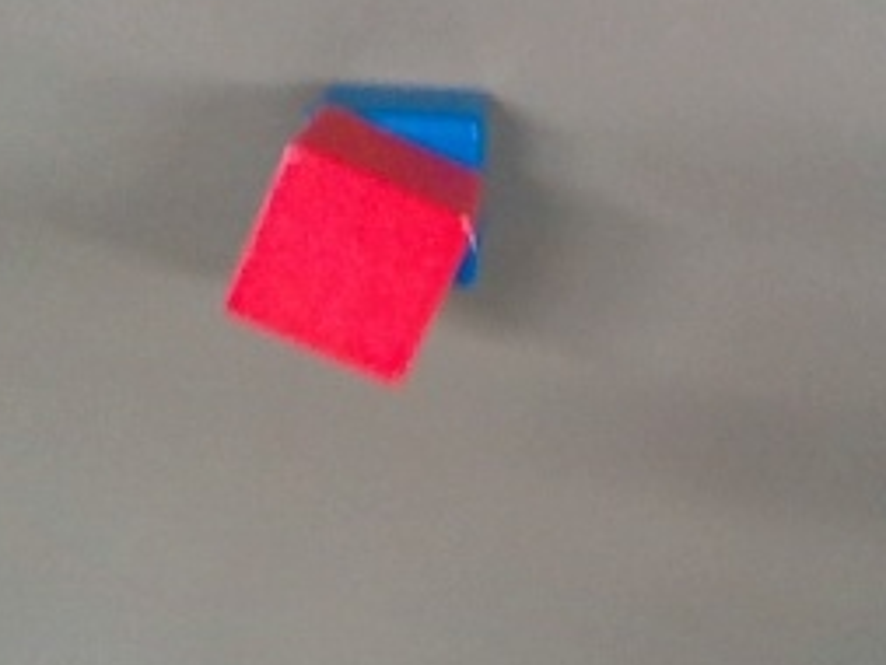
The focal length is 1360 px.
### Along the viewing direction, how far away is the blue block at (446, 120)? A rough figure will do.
38 centimetres, roughly.

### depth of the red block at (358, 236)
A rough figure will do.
Around 33 centimetres.

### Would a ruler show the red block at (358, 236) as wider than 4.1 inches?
No

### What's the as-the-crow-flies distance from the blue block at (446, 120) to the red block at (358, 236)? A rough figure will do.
About 6 centimetres.

